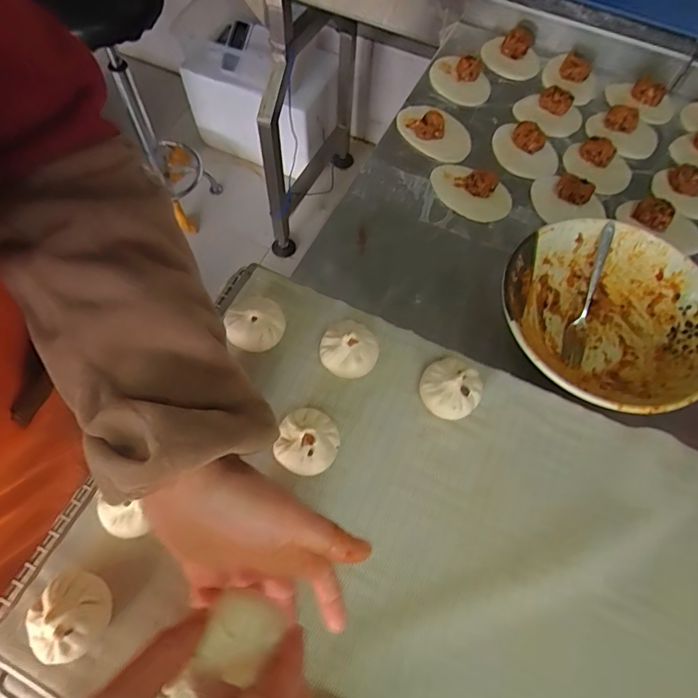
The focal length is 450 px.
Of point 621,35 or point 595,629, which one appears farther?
point 621,35

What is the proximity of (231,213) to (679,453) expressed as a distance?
133.7cm

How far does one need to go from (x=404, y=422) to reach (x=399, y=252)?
24.0cm

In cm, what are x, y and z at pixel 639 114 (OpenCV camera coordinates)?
(41.4, -33.3, 64.4)

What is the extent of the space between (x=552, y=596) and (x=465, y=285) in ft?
1.109

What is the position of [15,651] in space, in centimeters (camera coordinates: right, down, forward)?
(-25.0, 22.7, 33.9)

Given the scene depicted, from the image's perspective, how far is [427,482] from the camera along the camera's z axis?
399mm

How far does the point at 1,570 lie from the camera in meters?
0.484

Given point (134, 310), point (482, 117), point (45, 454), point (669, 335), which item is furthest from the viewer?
point (482, 117)

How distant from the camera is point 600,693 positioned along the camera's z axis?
32.9 centimetres

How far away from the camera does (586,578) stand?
14.19 inches

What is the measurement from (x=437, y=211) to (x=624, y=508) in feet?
1.310

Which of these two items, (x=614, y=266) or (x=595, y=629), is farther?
(x=614, y=266)

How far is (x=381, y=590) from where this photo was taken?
1.173 ft

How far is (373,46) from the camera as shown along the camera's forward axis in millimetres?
1243

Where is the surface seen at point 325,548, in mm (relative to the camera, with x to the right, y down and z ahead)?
(-13, 108, 246)

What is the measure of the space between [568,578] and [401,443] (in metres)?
0.168

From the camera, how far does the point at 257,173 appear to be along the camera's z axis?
1.443m

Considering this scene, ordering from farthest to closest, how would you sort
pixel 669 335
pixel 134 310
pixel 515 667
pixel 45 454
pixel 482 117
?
pixel 482 117 → pixel 669 335 → pixel 45 454 → pixel 515 667 → pixel 134 310

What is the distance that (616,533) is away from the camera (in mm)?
373

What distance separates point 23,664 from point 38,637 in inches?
1.76

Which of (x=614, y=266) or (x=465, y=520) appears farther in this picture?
(x=614, y=266)

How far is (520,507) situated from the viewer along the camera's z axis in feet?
1.265
